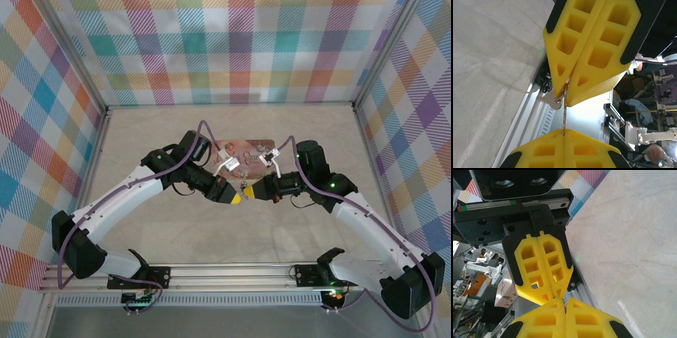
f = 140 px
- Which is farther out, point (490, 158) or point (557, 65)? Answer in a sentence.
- Between point (490, 158) and point (557, 65), the object deeper in the scene is point (490, 158).
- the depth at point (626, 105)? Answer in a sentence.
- From where the picture was taken, point (626, 105) is about 197.0 centimeters away.
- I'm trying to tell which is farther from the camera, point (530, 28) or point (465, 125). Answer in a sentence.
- Measured from the camera, the farther of point (530, 28) and point (465, 125) is point (530, 28).
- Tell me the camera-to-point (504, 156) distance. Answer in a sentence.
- Looking through the camera, point (504, 156) is about 31.0 centimeters away.
